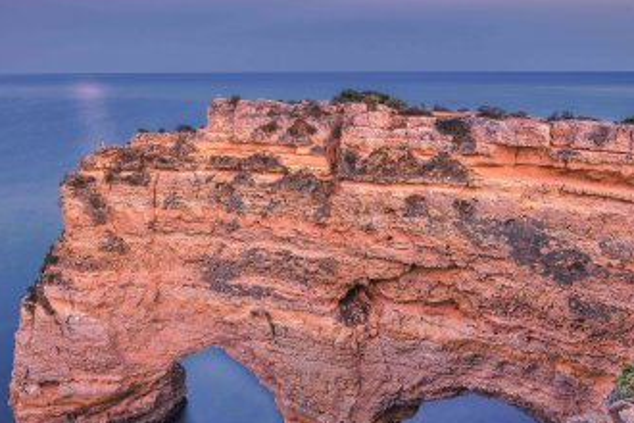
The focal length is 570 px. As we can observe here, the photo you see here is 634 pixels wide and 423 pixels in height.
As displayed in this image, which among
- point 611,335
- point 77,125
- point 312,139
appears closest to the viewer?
point 611,335

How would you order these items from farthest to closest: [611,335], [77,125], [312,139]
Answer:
[77,125], [312,139], [611,335]

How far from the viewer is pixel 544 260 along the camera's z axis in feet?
50.2

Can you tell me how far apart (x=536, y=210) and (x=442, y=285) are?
11.1 ft

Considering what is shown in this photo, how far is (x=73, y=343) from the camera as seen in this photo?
19.0 meters

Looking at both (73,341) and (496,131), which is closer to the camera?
(496,131)

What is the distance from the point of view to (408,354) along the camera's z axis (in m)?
17.2

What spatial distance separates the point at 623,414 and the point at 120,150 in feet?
54.4

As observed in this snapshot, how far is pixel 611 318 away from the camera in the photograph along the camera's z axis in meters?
14.6

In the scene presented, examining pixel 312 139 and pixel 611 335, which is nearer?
pixel 611 335

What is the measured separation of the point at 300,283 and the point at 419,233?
3978 mm

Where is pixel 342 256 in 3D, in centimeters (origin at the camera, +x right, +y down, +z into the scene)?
(79, 140, 1714)

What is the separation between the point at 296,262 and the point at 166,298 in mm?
4955

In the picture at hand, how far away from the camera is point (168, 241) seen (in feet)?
61.6

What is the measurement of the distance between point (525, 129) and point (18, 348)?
57.9ft

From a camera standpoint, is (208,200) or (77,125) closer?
(208,200)

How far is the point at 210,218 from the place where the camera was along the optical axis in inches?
721

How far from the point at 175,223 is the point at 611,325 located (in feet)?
43.6

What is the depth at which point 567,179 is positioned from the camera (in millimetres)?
15383

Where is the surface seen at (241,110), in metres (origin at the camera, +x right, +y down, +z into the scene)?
(-2.36, -3.08, 17.99)

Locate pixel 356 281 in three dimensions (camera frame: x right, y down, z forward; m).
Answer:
(1.21, 2.18, 17.24)

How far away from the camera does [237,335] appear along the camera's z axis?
60.4 ft

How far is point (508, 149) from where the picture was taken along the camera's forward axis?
15836 mm
